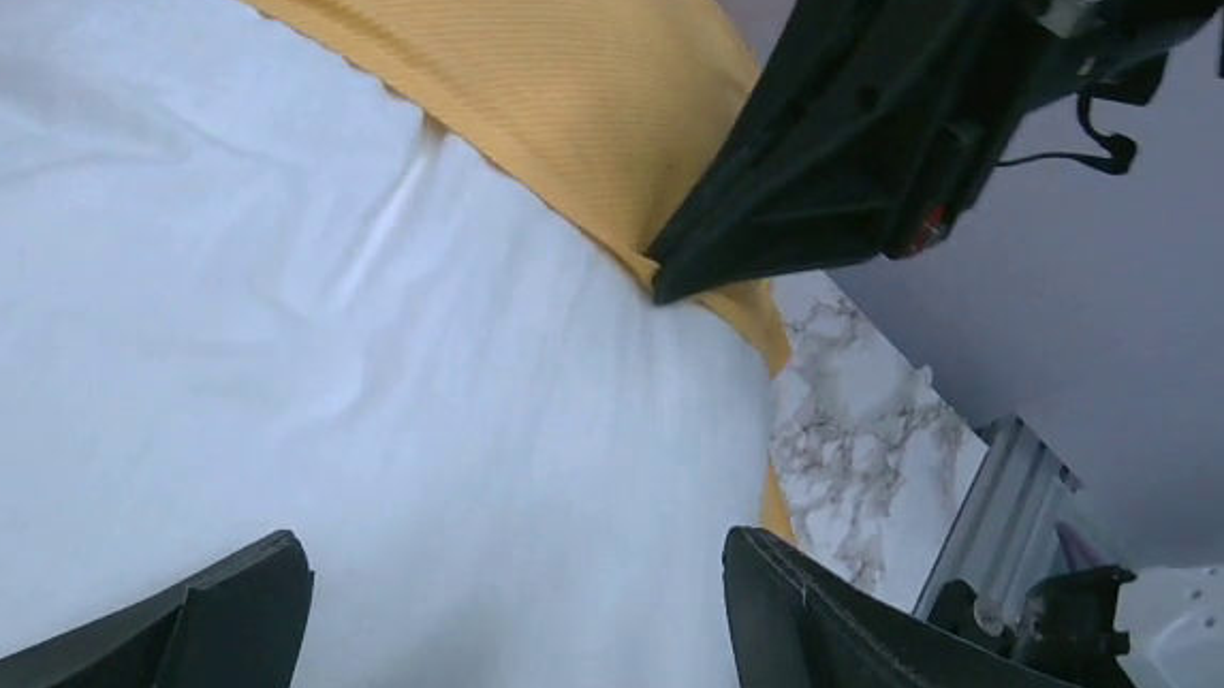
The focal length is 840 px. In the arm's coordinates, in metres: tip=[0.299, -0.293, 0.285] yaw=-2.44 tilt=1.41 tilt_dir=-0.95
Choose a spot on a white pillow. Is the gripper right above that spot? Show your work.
White pillow: at (291, 347)
Where the gripper would land: (437, 614)
Gap right in the picture ≈ -0.040 m
Gap up in the picture ≈ 0.051 m
Picture right, in the arm's axes = (cos(yaw), sin(yaw)) = (cos(-2.44), sin(-2.44)) = (-0.764, -0.645)
Picture up, in the arm's axes = (-sin(yaw), cos(yaw)) = (0.645, -0.764)
Move = gap right × picture right + gap up × picture up = -0.040 × (-0.764, -0.645) + 0.051 × (0.645, -0.764) = (0.063, -0.013) m
Goal = tip + move = (0.299, -0.293) + (0.063, -0.013) = (0.362, -0.306) m
Distance to move = √(0.063² + (-0.013)²) = 0.064 m
Lined up (within 0.02 m)? 0.064 ≥ 0.02, so no
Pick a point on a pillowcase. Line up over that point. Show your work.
Pillowcase: at (505, 26)
Where the gripper would land: (437, 614)
Gap right in the picture ≈ 0.003 m
Gap up in the picture ≈ 0.178 m
Picture right, in the arm's axes = (cos(yaw), sin(yaw)) = (cos(-2.44), sin(-2.44)) = (-0.764, -0.645)
Picture up, in the arm's axes = (-sin(yaw), cos(yaw)) = (0.645, -0.764)
Move = gap right × picture right + gap up × picture up = 0.003 × (-0.764, -0.645) + 0.178 × (0.645, -0.764) = (0.113, -0.138) m
Goal = tip + move = (0.299, -0.293) + (0.113, -0.138) = (0.412, -0.431) m
Distance to move = √(0.113² + (-0.138)²) = 0.178 m
Lined up already (within 0.02 m)? 0.178 ≥ 0.02, so no
